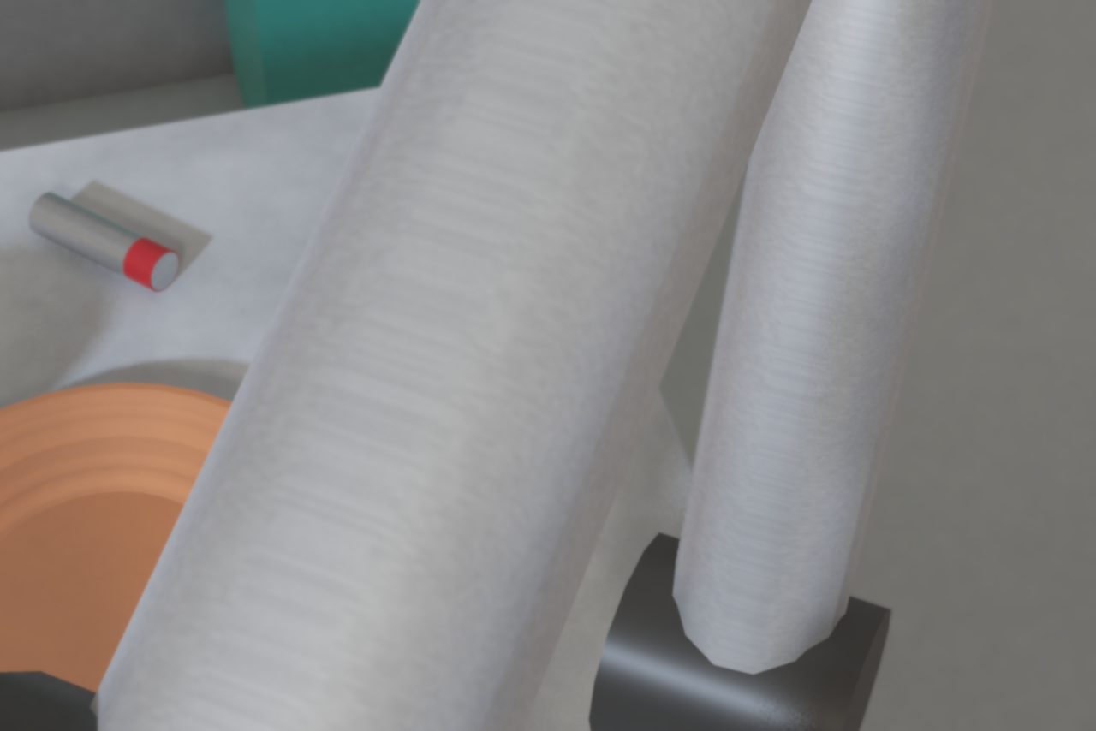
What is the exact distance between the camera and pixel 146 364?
783 mm

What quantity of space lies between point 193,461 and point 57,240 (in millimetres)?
140

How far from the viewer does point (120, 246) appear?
804 mm

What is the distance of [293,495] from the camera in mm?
220

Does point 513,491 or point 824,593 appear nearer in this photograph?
point 513,491

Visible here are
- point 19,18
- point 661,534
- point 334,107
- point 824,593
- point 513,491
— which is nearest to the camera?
point 513,491

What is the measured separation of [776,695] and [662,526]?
0.203 m

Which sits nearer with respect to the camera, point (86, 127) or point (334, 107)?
point (334, 107)

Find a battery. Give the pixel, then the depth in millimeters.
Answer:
(104, 241), 806 millimeters

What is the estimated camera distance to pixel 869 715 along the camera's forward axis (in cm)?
172.1

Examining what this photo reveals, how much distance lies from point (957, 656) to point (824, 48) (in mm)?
1393

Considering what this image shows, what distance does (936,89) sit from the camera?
0.445 metres

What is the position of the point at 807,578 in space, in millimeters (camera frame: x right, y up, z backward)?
(66, -55, -515)

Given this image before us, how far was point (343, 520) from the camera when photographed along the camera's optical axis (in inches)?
8.60

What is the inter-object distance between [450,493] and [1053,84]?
7.224 ft

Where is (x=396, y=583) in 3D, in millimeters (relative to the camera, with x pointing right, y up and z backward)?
(-16, -24, -217)

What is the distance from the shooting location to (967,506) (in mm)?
1881

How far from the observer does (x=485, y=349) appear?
22.5cm
